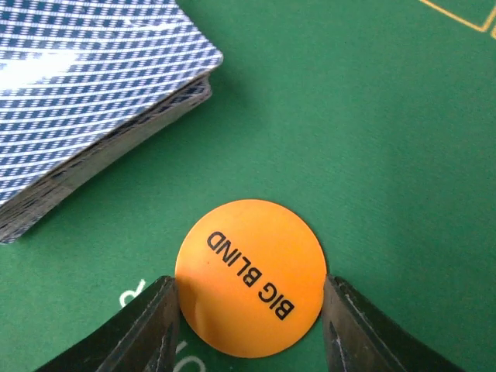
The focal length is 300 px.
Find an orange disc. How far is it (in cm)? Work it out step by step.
Position in the image: (250, 263)
Opposite edges: (239, 201), (264, 355)
Span in pixels = √((264 − 239)² + (355 − 201)²) = 156 px
Physical span ≈ 4.9 cm
Distance = focal length × physical span ÷ span in pixels = 300 × 4.9 ÷ 156 = 9.4 cm
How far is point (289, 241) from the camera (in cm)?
9.9
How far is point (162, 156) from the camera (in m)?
0.11
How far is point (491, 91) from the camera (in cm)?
11.1
